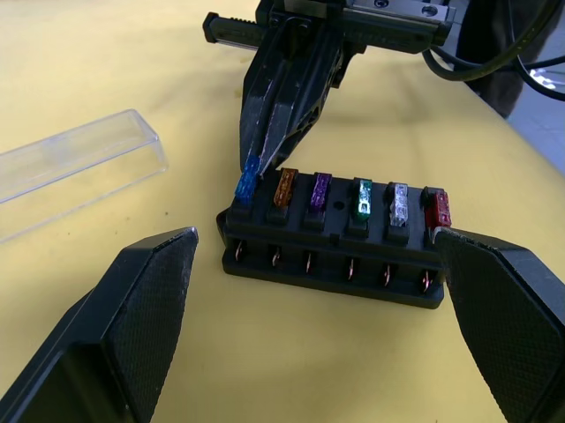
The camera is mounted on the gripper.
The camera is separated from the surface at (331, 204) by 14.9 cm.
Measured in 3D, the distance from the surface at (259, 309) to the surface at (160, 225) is 6.6 cm.
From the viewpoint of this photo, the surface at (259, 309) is 14.8 cm away.
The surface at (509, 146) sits 22.5 cm from the camera.
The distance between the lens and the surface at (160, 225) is 17.2 cm.
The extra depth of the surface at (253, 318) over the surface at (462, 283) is 5.7 cm.
